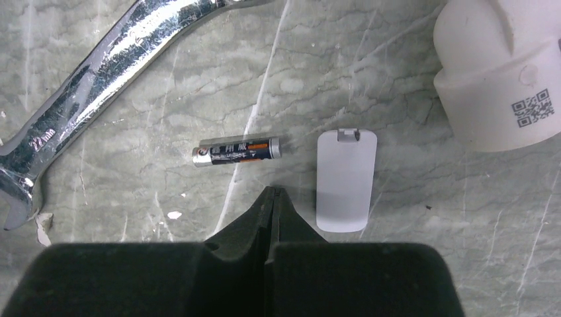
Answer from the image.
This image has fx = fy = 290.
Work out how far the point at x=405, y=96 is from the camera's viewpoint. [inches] 5.0
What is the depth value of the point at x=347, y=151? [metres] 0.132
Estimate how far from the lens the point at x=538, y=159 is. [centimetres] 13.7
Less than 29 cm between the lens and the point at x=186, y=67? Yep
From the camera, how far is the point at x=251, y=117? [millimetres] 136
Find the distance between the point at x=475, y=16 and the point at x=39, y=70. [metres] 0.180
